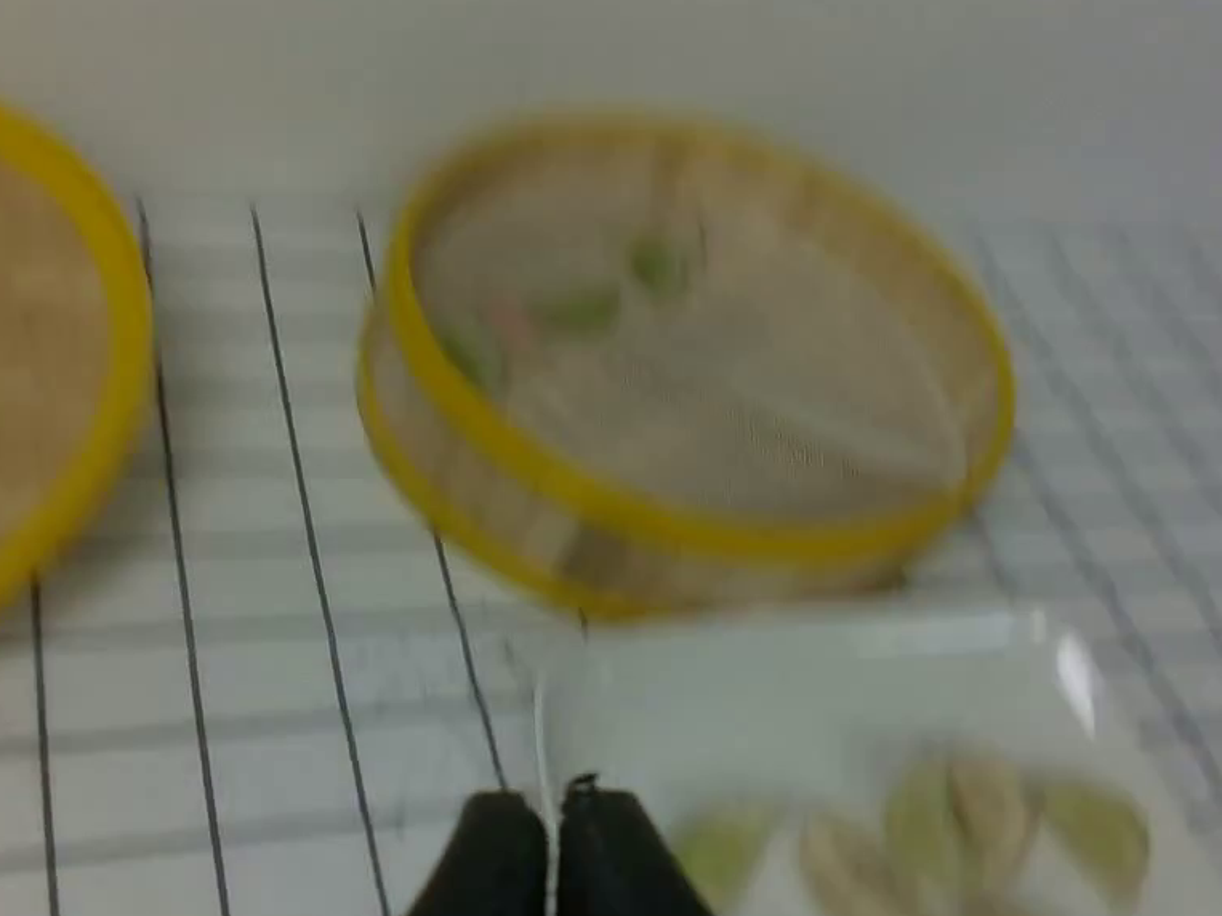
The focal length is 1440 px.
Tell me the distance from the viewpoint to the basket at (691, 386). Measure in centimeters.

59.8 cm

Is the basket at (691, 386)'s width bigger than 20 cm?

yes

